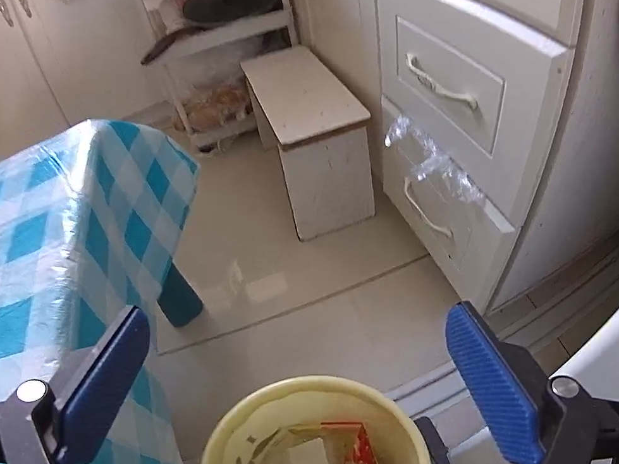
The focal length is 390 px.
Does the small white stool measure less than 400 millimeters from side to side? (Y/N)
Y
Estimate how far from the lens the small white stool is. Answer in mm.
677
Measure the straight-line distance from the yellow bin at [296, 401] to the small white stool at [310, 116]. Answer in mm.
472
